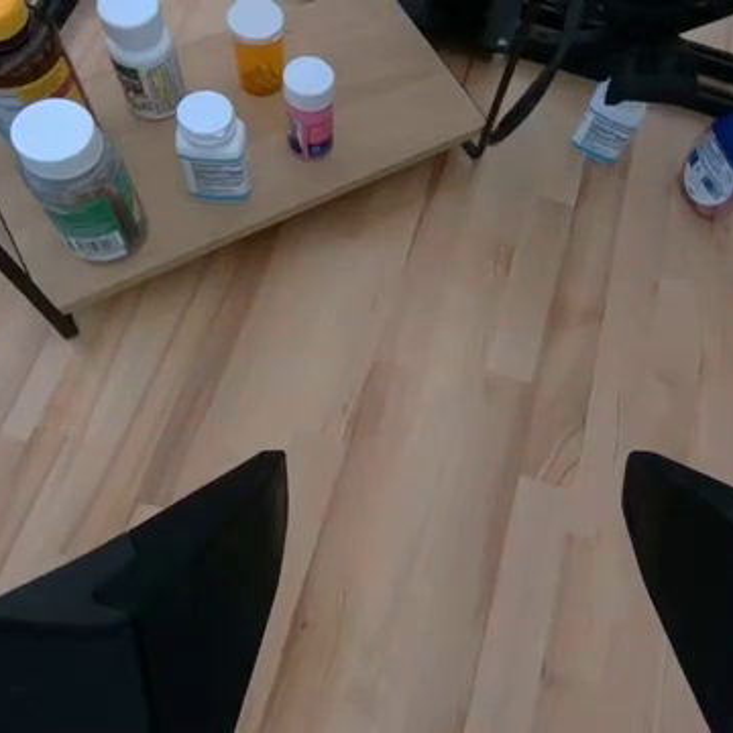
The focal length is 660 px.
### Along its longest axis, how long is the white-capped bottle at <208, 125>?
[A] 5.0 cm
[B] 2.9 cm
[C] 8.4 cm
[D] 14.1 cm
[C] 8.4 cm

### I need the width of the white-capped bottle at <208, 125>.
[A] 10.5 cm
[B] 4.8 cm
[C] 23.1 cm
[B] 4.8 cm

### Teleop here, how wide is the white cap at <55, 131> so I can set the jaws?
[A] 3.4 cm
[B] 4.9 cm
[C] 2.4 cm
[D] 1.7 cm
[B] 4.9 cm

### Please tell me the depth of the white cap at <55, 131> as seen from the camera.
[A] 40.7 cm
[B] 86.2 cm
[A] 40.7 cm

